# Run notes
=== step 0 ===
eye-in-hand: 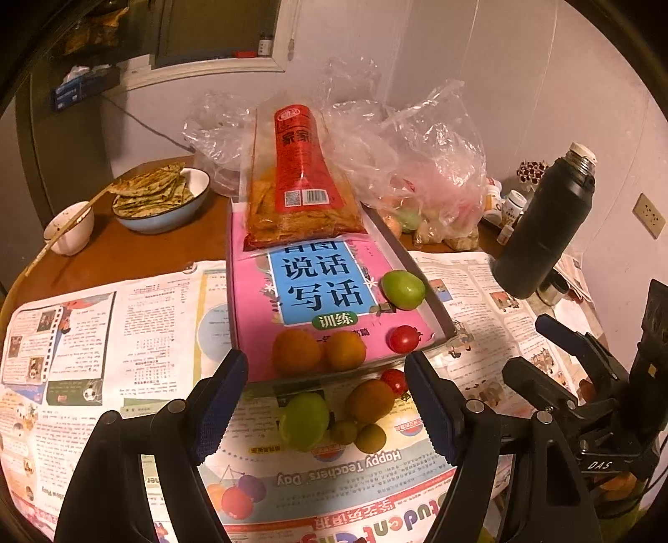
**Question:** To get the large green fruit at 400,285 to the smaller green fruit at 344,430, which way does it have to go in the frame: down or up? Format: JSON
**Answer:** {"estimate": "down"}

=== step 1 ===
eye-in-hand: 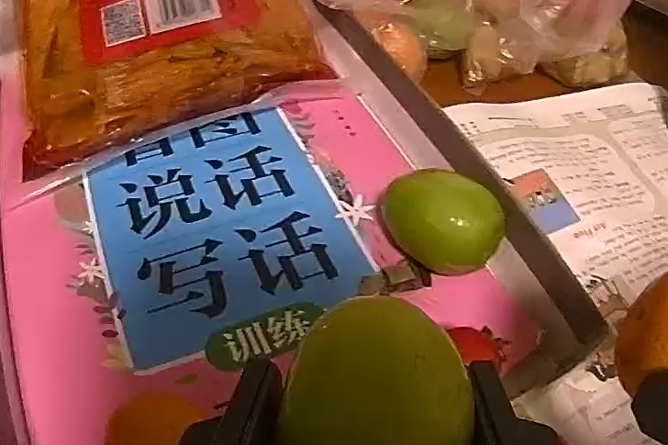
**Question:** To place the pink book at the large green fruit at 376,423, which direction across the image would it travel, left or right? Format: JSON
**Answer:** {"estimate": "right"}

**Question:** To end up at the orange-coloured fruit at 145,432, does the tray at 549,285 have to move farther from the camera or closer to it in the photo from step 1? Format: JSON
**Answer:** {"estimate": "closer"}

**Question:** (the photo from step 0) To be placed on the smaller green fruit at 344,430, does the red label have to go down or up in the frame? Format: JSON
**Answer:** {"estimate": "down"}

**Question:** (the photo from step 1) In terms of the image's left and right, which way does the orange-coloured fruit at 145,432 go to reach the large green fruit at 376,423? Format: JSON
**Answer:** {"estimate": "right"}

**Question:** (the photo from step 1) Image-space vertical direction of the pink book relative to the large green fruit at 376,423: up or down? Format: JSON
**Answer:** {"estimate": "up"}

